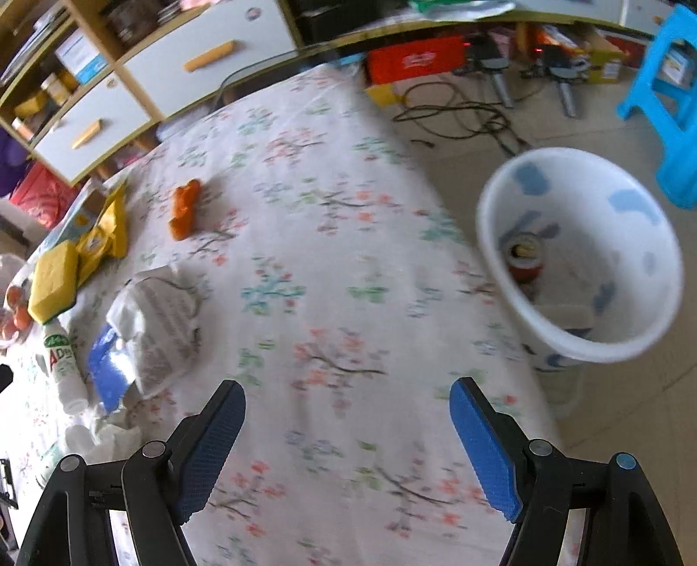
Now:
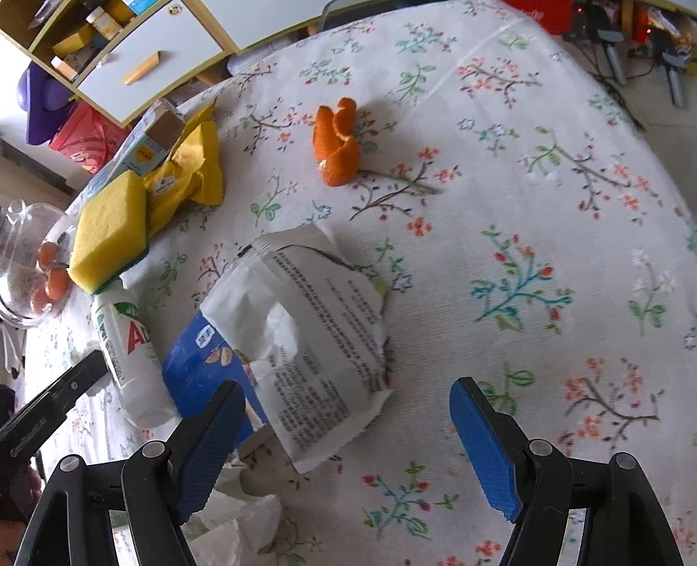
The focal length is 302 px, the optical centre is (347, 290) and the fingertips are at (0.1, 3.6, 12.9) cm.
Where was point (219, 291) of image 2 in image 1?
[114, 305]
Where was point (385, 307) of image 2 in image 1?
[198, 309]
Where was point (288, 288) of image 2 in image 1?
[144, 300]
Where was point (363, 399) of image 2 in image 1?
[179, 360]
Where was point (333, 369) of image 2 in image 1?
[163, 342]
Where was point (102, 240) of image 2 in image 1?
[48, 292]
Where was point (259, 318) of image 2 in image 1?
[131, 318]
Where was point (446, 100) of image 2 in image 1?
[254, 171]
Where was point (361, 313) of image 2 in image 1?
[182, 313]
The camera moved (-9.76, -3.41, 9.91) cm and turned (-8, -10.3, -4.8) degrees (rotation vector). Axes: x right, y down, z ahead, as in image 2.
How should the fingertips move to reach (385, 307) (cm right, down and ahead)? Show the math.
In image 1: (198, 309)
Lens distortion: too large to triangulate
Depth ≈ 14.4 cm
Right of the camera = (x − centre x) × depth ÷ focal length = (385 − 347) × 14.4 ÷ 302 = 1.8 cm
Down from the camera = (y − centre y) × depth ÷ focal length = (307 − 290) × 14.4 ÷ 302 = 0.8 cm
From the fingertips = (right, down, depth) − fingertips = (1.8, 0.8, 14.4) − (0.1, 3.6, 12.9) = (1.7, -2.8, 1.5) cm
Is that point where the fingertips would close? no
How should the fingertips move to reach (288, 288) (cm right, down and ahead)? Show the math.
In image 1: (144, 300)
Lens distortion: too large to triangulate
Depth ≈ 12.5 cm
Right of the camera = (x − centre x) × depth ÷ focal length = (288 − 347) × 12.5 ÷ 302 = -2.4 cm
Down from the camera = (y − centre y) × depth ÷ focal length = (288 − 290) × 12.5 ÷ 302 = -0.1 cm
From the fingertips = (right, down, depth) − fingertips = (-2.4, -0.1, 12.5) − (0.1, 3.6, 12.9) = (-2.5, -3.7, -0.4) cm
Is that point where the fingertips would close? no
